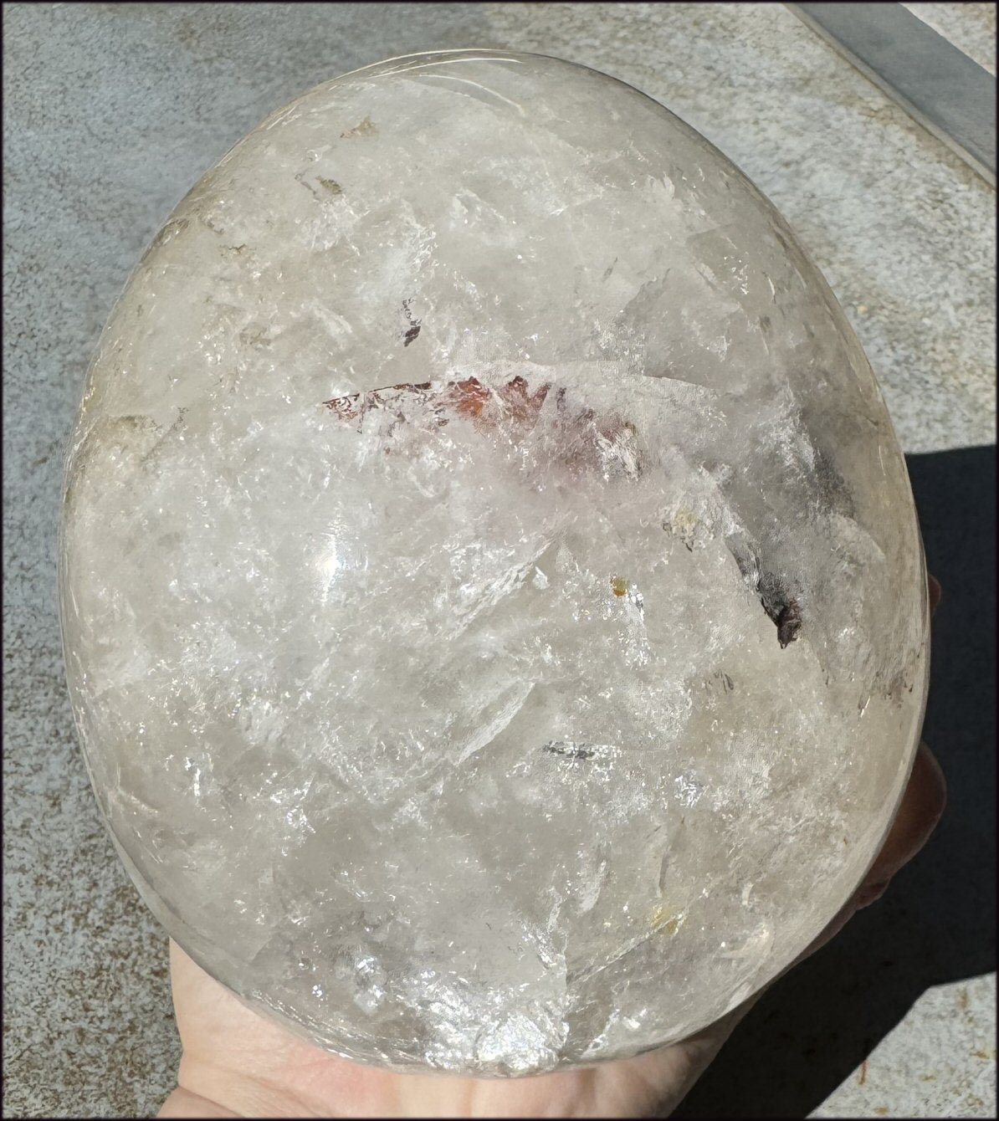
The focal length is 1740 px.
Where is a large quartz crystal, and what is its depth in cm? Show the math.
Location: (492, 576)
Edges: (438, 58), (540, 1062)
Span in pixels = √((540 - 438)² + (1062 - 58)²) = 1009 px
Real span ≈ 14.0 cm
Distance from the camera = focal length · real span / span in pixels = 1740 · 14.0 / 1009 = 24.1 cm
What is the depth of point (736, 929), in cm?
24.5
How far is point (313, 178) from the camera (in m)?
0.250
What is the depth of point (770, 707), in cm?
24.0
